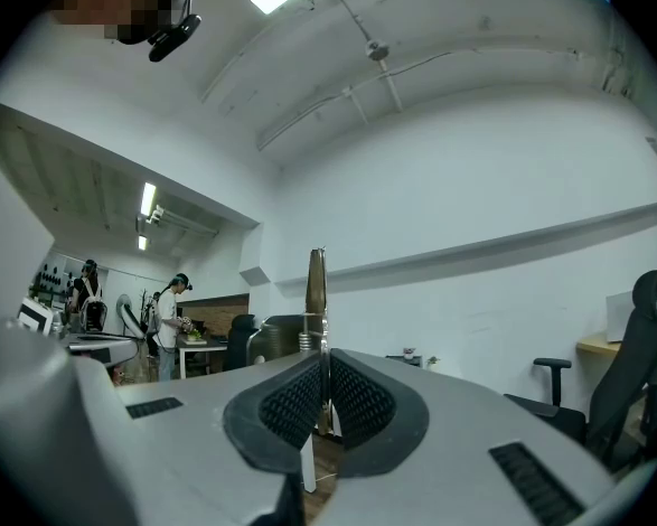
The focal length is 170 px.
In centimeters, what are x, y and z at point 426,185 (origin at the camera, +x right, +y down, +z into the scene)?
(73.2, -58.2, 108.9)

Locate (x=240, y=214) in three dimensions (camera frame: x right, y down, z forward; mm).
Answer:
(-979, -543, 1711)

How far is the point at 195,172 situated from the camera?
127.7 centimetres

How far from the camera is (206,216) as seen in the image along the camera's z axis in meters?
3.385

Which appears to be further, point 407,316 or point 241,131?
point 241,131

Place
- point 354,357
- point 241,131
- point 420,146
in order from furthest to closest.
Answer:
point 241,131
point 420,146
point 354,357

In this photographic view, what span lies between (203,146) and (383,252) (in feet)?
6.901

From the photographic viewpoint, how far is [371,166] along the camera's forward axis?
4.681ft

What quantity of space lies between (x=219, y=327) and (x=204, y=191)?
2.289m

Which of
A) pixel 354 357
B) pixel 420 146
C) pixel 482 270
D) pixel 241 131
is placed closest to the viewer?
pixel 354 357

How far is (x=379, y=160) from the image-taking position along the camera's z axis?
138.9cm

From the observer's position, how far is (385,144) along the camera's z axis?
1.400m

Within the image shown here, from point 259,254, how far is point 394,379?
1813 mm

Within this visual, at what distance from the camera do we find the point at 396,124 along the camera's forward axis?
4.563ft

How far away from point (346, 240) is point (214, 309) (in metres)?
2.940

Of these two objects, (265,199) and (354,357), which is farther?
(265,199)

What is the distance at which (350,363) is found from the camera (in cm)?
8.3

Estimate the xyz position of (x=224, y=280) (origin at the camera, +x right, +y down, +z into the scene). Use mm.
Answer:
(-1765, 290, 2588)

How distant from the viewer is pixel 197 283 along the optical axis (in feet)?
11.194

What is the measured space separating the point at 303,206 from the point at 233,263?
1.611m

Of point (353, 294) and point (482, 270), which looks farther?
point (353, 294)

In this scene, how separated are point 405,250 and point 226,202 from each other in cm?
175.1

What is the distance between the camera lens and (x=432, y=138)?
114.0cm
